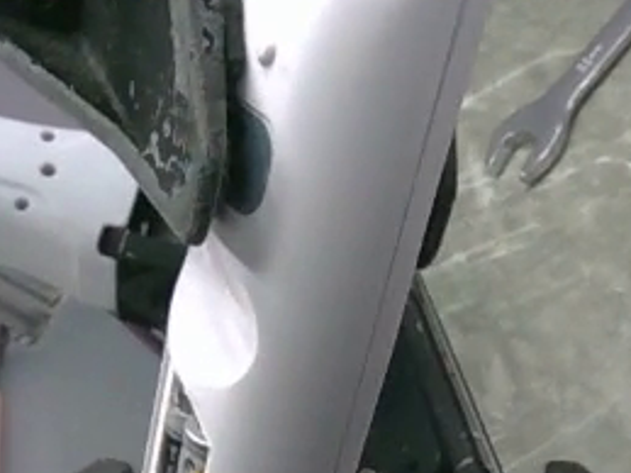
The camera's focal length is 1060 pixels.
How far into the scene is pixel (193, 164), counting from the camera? Pixel (193, 164) has a depth from the camera of 122 mm.
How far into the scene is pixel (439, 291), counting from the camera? Pixel (439, 291) has a depth from the camera of 527 mm.
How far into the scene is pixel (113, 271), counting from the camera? Pixel (113, 271) has a depth from the camera of 437 mm.
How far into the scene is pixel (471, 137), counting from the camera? Pixel (471, 137) has a depth from the camera of 574 mm.
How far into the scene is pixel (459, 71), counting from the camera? Pixel (459, 71) has a depth from the camera of 117 mm.
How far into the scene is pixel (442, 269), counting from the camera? Pixel (442, 269) has a depth from the camera of 535 mm.
